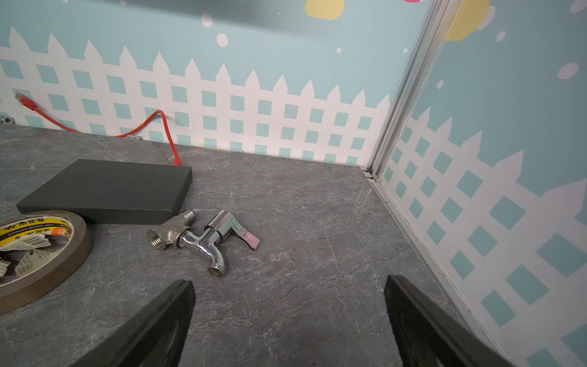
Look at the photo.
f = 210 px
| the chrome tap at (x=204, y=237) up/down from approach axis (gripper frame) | Down: 82 mm |
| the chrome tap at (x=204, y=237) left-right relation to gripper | Left |
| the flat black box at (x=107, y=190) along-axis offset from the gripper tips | 173 mm |
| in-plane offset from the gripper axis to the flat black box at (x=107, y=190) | Left: 245 mm, then down: 50 mm |
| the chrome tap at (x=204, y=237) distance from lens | 245 mm |
